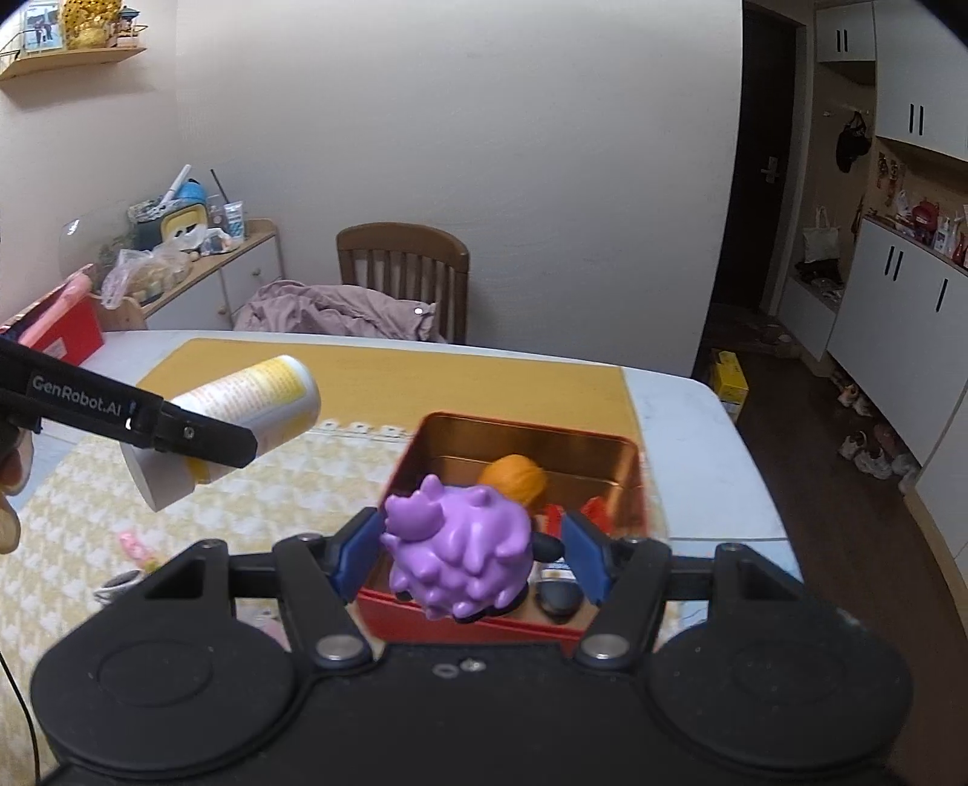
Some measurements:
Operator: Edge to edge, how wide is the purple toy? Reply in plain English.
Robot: I'd say 4.2 cm.
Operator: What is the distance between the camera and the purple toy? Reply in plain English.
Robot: About 12.2 cm from the camera.
